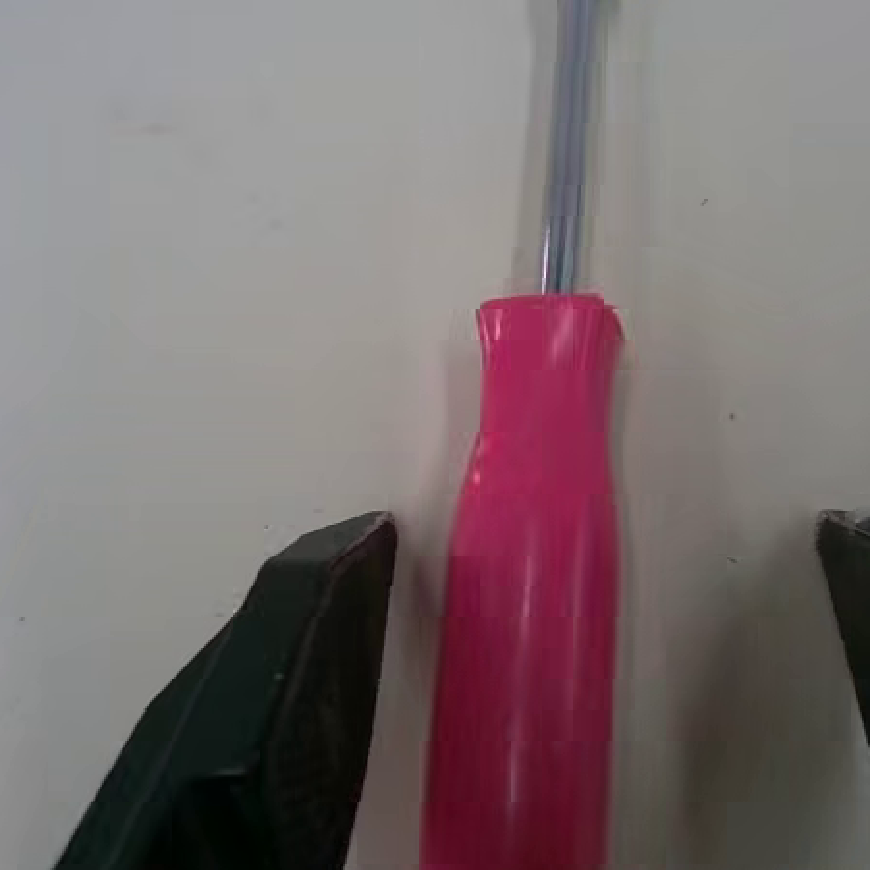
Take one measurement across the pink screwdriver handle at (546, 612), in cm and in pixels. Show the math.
Actual span ≈ 2.1 cm
Opposite edges: (446, 606), (614, 617)
Apparent span = √((614 − 446)² + (617 − 606)²) = 168 px
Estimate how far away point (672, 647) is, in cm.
9.9
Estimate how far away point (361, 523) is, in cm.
9.9
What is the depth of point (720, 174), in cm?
11.4
